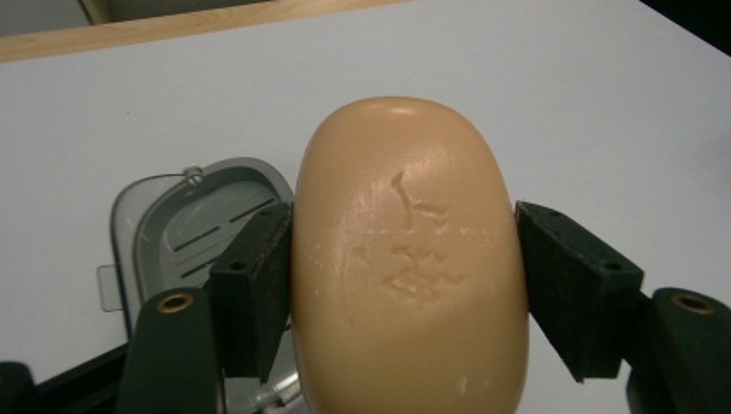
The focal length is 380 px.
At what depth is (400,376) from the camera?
0.239 ft

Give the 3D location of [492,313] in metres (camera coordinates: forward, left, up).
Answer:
(0.079, -0.027, -0.022)

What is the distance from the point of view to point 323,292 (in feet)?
0.26

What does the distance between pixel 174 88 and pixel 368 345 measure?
0.986 ft

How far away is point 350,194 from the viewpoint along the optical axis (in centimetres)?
8.6

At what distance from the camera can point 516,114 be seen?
0.32 m

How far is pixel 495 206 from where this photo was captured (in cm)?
9.0

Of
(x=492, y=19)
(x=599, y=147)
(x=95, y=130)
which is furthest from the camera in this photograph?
(x=492, y=19)

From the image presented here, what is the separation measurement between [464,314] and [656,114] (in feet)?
1.24

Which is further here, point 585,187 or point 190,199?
point 585,187

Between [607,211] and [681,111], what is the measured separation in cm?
17.1

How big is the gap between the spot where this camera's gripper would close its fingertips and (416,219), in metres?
0.03

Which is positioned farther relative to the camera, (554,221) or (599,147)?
(599,147)

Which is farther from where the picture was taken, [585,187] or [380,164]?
[585,187]

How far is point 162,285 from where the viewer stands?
7.15 inches

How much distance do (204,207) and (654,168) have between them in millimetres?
339

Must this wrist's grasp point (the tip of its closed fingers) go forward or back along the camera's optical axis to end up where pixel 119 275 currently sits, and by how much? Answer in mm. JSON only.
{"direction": "forward", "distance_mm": 65}

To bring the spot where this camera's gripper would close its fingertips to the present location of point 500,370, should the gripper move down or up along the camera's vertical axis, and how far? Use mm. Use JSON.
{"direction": "down", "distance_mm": 26}

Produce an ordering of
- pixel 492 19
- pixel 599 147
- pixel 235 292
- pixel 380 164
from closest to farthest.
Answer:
pixel 235 292 → pixel 380 164 → pixel 599 147 → pixel 492 19

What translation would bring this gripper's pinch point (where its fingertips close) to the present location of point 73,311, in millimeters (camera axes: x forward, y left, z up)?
(84, 165, -48)

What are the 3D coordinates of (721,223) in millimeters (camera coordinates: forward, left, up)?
(275, -263, -12)

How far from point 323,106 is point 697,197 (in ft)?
0.99

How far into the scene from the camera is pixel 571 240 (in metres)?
0.08

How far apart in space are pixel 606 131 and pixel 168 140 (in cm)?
35.5

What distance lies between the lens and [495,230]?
0.09 meters

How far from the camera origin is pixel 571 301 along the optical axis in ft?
0.24

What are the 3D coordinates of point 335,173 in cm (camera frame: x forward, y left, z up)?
(8.9, 0.7, 0.8)
